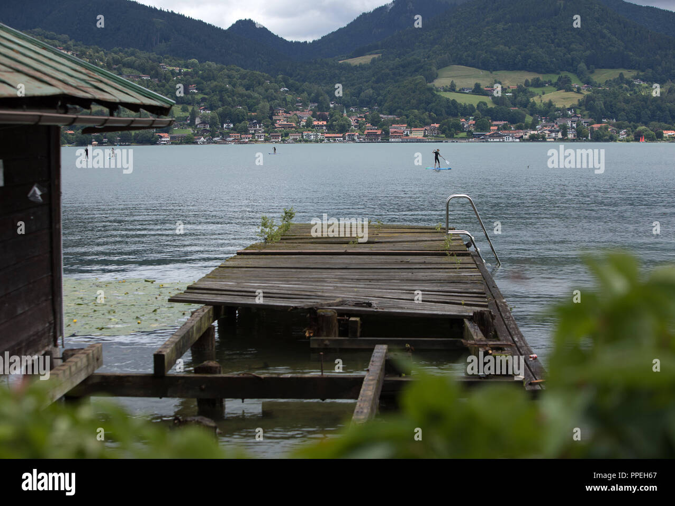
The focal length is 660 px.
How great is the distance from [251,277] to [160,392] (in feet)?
19.1

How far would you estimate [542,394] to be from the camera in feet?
3.02

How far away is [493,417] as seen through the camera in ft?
2.67

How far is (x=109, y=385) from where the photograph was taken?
27.9 feet

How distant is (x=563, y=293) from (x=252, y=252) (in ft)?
30.1

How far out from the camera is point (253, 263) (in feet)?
51.9

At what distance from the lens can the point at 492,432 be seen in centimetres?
83

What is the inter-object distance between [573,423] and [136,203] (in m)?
56.6

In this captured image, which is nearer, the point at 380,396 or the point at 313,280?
the point at 380,396

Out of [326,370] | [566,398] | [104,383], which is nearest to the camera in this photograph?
[566,398]

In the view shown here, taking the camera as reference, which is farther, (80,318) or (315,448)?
(80,318)

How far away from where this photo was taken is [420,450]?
89cm

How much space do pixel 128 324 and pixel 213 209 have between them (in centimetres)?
3495

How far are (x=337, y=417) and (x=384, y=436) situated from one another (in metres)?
8.91

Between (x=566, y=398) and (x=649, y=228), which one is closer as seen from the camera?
(x=566, y=398)

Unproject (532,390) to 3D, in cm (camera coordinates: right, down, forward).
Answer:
(238, 168, 803)

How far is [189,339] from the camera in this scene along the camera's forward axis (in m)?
10.9

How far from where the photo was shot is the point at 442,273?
14.6 metres

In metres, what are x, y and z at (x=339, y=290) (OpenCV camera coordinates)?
(0.03, 0.75, 13.11)

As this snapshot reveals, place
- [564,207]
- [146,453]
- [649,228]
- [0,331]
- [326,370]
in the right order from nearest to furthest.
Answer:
[146,453], [0,331], [326,370], [649,228], [564,207]

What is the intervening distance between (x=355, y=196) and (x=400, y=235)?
3891 cm

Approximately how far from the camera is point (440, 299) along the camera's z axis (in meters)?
12.4

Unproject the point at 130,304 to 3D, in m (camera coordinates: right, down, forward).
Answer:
(-5.46, 1.35, 17.44)
